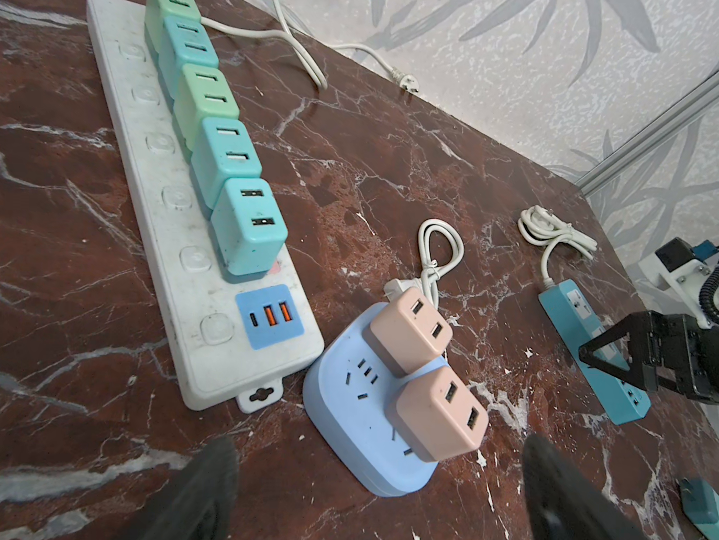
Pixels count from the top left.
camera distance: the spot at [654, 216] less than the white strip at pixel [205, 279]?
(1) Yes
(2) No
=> (2) No
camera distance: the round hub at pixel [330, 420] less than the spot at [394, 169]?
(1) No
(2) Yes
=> (2) Yes
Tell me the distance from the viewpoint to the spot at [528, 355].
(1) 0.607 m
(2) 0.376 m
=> (2) 0.376 m
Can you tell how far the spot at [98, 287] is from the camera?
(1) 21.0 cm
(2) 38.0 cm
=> (1) 21.0 cm
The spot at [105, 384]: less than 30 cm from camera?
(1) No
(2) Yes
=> (2) Yes
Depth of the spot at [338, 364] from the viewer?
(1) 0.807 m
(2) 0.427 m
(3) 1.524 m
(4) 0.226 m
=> (4) 0.226 m
